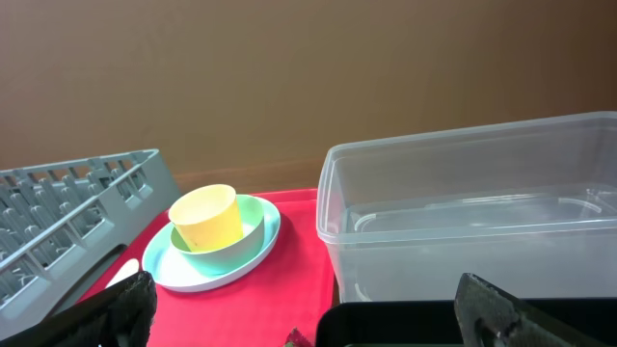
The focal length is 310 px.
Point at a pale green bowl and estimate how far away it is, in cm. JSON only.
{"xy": [217, 261], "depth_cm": 34.8}
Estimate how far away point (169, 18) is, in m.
0.556
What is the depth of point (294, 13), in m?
0.527
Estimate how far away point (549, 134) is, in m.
0.352
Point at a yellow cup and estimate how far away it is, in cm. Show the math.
Pixel: (204, 212)
Endpoints: (175, 226), (238, 211)
Size in pixels = √((238 − 175)² + (226 − 211)²) = 65 px
Physical size ≈ 6.7 cm
Distance = focal length × physical size / size in pixels = 310 × 6.7 / 65 = 32.0 cm
